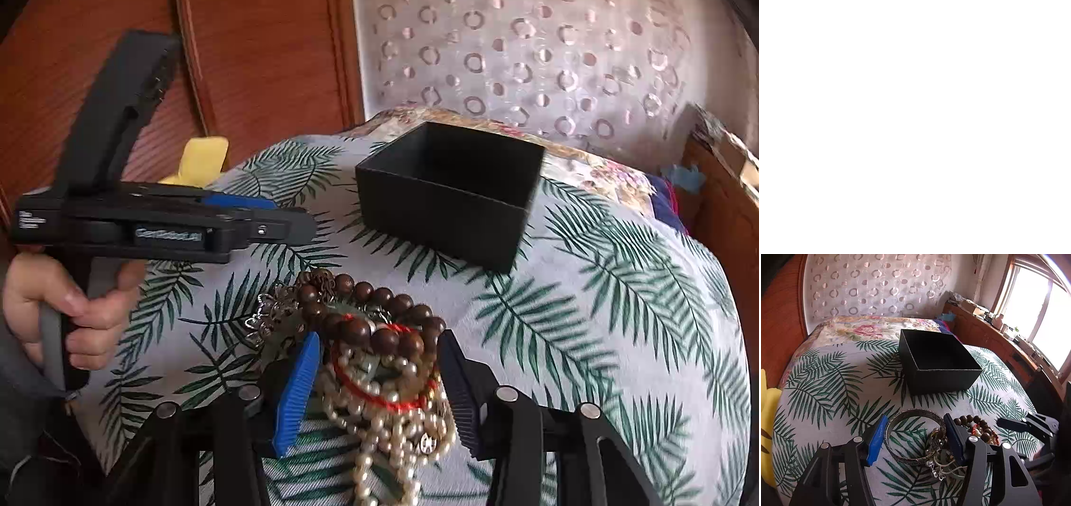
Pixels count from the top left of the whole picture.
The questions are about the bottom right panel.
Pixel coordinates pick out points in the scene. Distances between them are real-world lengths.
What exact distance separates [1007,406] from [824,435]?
0.373 meters

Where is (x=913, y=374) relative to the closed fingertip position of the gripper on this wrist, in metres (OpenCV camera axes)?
(-0.003, -0.050, 0.032)

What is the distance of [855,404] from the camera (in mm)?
163

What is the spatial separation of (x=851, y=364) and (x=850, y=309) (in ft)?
6.209

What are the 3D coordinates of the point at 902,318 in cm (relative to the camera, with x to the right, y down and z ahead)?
(-14.7, -77.2, 119.9)

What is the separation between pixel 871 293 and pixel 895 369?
6.164 feet

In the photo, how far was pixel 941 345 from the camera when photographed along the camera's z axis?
10.54 inches

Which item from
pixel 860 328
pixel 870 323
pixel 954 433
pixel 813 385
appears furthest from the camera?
pixel 870 323

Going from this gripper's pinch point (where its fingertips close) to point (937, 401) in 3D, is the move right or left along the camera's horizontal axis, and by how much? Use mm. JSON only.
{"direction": "right", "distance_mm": 37}

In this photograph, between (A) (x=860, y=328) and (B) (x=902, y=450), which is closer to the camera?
(B) (x=902, y=450)

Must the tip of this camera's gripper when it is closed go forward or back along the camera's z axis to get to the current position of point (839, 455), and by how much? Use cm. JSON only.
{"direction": "back", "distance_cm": 7.3}

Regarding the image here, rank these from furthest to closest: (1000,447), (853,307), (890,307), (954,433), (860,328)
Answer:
(890,307), (853,307), (860,328), (954,433), (1000,447)

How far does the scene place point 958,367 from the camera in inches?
9.72

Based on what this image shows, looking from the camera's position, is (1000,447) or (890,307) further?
(890,307)

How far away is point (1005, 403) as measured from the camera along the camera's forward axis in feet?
0.769

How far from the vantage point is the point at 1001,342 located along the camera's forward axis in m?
1.039

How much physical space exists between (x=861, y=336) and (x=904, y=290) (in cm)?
133.9

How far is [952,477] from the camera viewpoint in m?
0.119

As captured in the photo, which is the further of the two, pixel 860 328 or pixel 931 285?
pixel 931 285

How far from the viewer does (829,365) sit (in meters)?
0.198

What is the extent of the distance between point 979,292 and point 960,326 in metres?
0.834

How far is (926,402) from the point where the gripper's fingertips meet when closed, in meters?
0.064

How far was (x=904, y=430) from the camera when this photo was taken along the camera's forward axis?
0.154 metres

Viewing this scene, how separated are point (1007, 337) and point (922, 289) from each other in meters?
1.486

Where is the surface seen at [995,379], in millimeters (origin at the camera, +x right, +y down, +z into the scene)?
(225, -17, 285)

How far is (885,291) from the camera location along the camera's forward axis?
1373mm

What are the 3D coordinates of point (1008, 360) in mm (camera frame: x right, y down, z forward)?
(1035, -282, 1020)
